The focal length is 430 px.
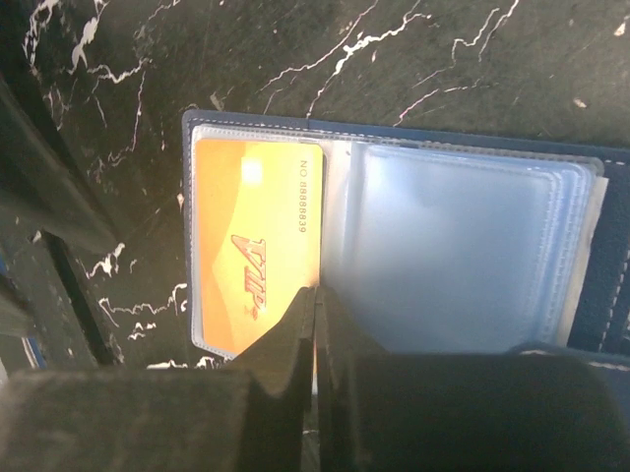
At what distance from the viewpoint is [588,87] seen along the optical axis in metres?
0.11

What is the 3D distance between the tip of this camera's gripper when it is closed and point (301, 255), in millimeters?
13

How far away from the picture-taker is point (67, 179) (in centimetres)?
17.7

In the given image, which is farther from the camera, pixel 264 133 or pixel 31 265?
pixel 31 265

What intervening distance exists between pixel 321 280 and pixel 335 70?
71mm

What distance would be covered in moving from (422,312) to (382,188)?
4.0 centimetres

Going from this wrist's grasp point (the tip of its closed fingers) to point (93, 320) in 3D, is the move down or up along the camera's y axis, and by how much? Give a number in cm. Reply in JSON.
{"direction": "down", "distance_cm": 3.2}

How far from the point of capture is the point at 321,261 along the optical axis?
14.7 cm

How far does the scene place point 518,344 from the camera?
0.389 feet

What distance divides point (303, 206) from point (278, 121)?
36 mm

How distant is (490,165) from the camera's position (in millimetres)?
114

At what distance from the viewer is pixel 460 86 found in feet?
0.40

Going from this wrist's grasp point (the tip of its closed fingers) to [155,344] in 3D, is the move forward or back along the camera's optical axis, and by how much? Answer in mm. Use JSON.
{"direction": "forward", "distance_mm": 72}

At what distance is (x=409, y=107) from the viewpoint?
131 mm

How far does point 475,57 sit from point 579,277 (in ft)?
0.22

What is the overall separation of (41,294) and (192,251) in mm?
176

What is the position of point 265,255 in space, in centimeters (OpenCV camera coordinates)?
(-1.8, 0.7, 15.5)

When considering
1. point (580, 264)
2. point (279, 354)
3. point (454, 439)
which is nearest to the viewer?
point (454, 439)

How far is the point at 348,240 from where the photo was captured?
0.14 metres

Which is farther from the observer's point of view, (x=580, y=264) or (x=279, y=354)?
(x=580, y=264)

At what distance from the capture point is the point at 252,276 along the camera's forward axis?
0.525 feet

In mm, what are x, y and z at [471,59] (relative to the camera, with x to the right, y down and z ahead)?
(44, -50, 119)

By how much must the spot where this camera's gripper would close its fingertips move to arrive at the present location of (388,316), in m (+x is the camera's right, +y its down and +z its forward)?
(0.029, 0.007, -0.011)

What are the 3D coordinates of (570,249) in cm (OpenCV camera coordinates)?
(6.5, 0.3, 10.7)

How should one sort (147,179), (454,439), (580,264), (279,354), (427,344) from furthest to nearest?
1. (147,179)
2. (427,344)
3. (580,264)
4. (279,354)
5. (454,439)

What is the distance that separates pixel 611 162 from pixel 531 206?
2.0cm

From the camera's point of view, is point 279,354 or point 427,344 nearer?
point 279,354
